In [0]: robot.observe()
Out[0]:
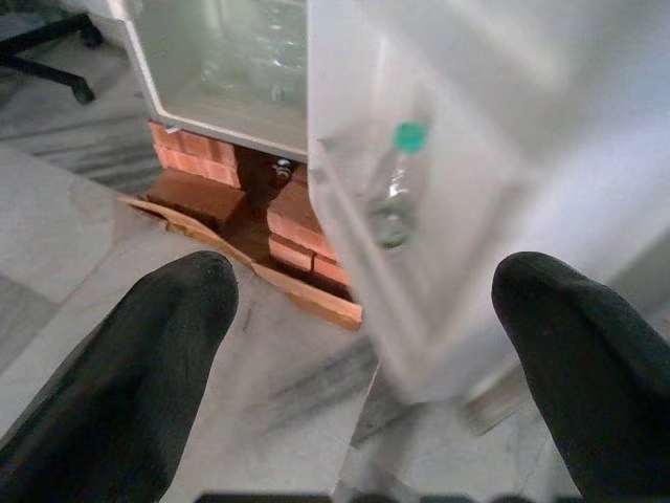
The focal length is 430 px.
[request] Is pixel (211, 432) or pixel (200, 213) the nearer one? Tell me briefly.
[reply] Pretty sure it's pixel (211, 432).
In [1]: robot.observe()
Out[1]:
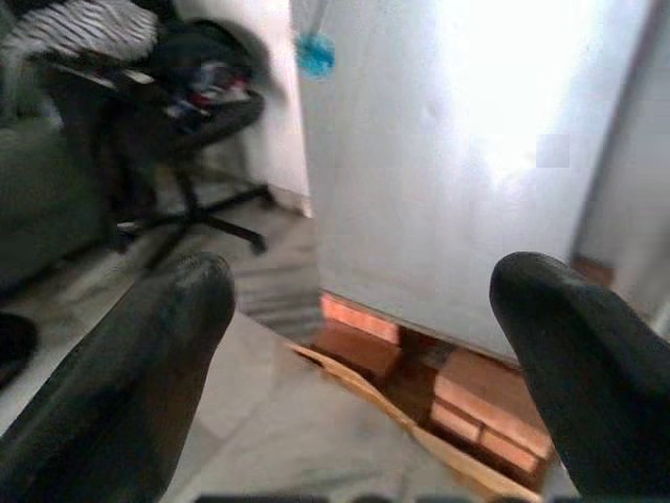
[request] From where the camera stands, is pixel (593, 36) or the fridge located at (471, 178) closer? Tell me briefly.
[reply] pixel (593, 36)
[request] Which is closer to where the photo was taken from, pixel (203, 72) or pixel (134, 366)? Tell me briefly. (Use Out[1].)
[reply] The nearer one is pixel (134, 366).
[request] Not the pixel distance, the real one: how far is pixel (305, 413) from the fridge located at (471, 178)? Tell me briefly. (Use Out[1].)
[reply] They're about 0.595 meters apart.
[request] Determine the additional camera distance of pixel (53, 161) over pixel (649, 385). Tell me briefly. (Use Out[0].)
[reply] Depth difference is 0.965 meters.
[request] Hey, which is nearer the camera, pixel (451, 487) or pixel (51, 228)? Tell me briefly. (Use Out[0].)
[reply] Pixel (451, 487), I think.
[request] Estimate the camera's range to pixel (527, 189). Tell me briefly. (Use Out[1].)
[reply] That's 0.580 meters.
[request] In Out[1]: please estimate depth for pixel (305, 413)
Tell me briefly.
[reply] About 0.905 meters from the camera.
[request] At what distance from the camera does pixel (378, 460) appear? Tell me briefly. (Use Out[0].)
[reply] Somewhere near 0.694 meters.
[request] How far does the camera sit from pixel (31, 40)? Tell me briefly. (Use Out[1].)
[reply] That's 1.004 meters.
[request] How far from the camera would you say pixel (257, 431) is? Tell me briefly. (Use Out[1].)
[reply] Estimated at 0.880 meters.
